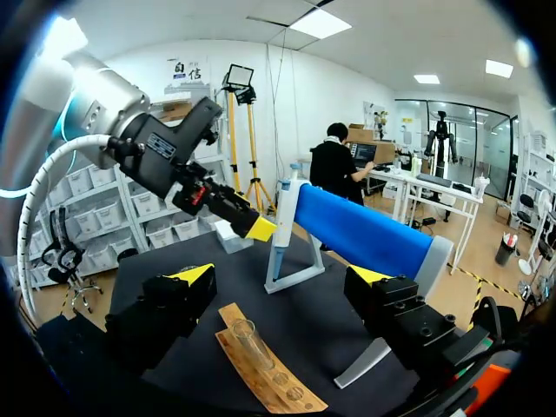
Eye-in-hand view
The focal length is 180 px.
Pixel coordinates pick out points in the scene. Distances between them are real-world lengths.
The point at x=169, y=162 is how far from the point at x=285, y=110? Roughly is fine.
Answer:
2.77m
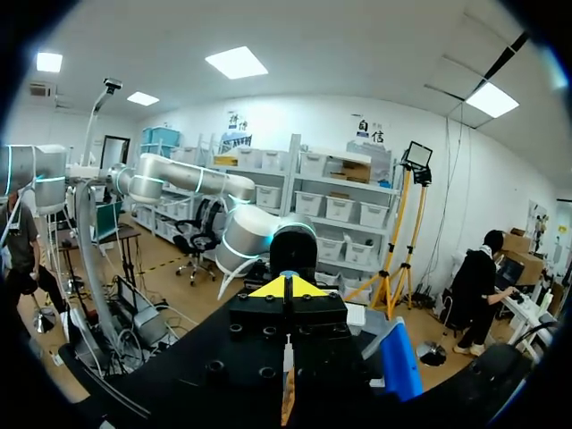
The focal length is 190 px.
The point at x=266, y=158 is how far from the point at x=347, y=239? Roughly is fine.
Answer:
1.25m
